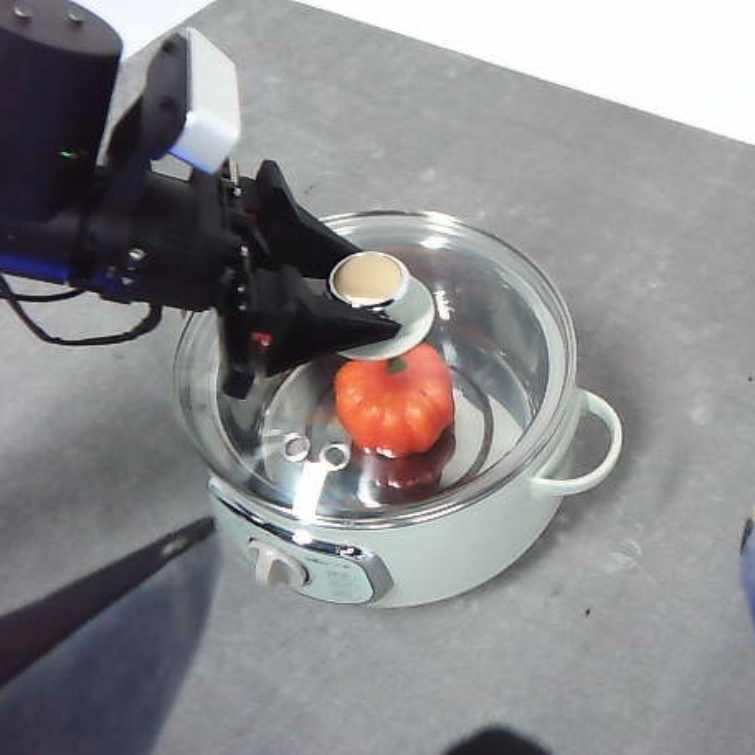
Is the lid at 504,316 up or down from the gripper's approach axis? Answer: For pointing at the lid at 504,316, the required vertical shift in the gripper's own frame is down.
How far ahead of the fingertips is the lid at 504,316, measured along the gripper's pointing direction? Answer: 38.9 cm more.
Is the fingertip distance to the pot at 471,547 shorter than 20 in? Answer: Yep.
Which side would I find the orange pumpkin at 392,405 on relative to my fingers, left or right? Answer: Left, as far as I can tell.
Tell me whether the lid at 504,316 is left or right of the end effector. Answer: right
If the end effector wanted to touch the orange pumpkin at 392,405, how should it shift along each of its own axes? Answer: Move 5.6 cm left, 10.2 cm down and 31.4 cm forward.
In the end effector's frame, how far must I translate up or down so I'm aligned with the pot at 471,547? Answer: The up/down move of the end effector in its own frame that lines it up with the pot at 471,547 is 16.6 cm down.
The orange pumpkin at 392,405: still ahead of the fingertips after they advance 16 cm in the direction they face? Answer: Yep.
